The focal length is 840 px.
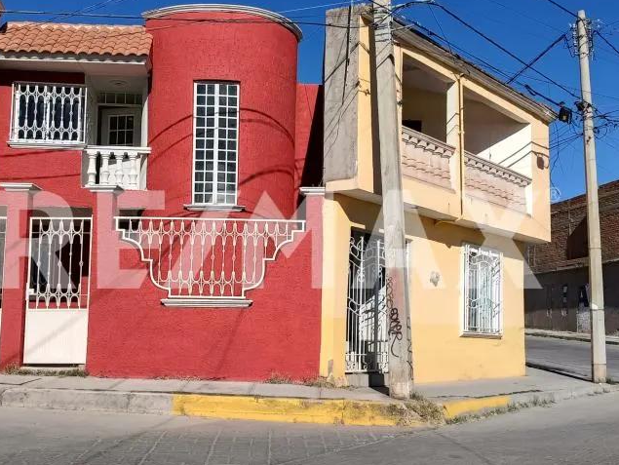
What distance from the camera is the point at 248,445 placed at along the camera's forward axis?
8189mm

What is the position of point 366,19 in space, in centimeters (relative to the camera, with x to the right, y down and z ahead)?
(83, -316, 1244)

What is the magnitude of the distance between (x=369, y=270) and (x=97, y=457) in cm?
674

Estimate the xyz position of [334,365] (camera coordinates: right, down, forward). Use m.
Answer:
(0.36, 1.89, 11.91)

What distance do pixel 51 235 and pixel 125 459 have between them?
17.3 feet

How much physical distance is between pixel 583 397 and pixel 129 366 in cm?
823

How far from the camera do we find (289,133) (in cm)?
1463

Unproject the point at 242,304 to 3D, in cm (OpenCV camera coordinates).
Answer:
(-93, 100, 1151)

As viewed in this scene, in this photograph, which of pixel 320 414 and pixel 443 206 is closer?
pixel 320 414

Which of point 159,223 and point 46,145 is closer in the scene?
point 159,223

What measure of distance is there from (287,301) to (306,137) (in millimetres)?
4606

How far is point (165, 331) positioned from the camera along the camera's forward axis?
446 inches

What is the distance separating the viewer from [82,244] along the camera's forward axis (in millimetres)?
11778

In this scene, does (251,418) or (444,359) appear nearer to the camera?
(251,418)

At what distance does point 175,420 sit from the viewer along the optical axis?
9530mm

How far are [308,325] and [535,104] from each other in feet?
28.4

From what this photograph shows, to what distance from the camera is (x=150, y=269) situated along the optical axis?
1131cm

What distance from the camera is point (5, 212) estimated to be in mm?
12018

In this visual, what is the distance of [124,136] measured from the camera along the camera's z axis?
15876 millimetres

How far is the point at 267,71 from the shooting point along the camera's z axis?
47.0 feet

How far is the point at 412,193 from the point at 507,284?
192 inches

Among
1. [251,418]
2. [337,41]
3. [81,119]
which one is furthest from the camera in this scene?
[81,119]

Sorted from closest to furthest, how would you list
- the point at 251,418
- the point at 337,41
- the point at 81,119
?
the point at 251,418
the point at 337,41
the point at 81,119
